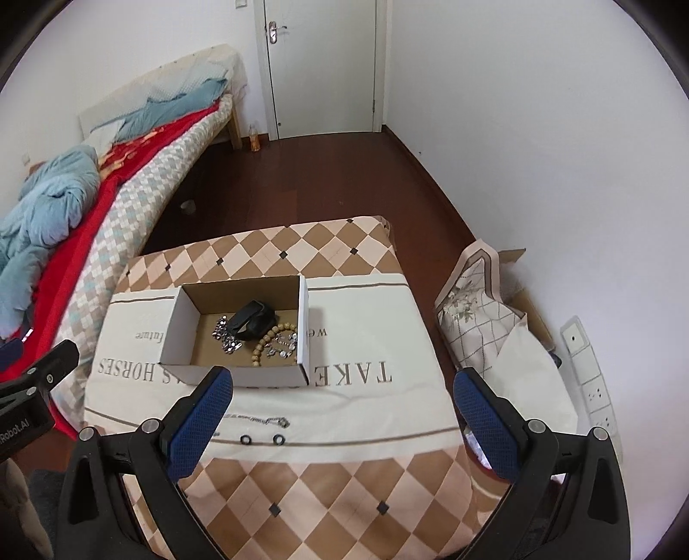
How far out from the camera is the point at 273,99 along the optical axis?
158.5cm

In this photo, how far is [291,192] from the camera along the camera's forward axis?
1.360 m

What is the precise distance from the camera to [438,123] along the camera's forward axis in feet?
3.571

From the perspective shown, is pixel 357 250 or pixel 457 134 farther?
pixel 457 134

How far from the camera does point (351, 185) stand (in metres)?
1.393

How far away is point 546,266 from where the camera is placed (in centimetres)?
61.9

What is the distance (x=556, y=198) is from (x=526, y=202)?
0.138 meters

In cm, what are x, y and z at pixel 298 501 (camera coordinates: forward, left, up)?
(22.6, 4.8, -23.1)

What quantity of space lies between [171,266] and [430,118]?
1393 millimetres

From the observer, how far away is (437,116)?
1.079m

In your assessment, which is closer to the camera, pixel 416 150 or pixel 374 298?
pixel 374 298

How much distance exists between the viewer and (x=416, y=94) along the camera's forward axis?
120.9 centimetres

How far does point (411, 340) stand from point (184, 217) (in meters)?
1.442

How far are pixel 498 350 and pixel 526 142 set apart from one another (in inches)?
25.00

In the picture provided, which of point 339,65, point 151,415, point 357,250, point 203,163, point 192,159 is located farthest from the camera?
point 203,163

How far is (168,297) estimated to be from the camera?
0.395 metres

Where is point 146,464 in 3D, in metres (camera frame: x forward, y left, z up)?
(0.045, 0.052, -0.046)

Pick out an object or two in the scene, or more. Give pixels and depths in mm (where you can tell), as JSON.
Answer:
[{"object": "thin silver necklace", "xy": [262, 419]}, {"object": "black band", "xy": [252, 323]}, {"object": "white cardboard box", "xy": [176, 328], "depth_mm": 300}, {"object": "socket strip", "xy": [591, 378]}, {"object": "wooden bead bracelet", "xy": [270, 342]}]
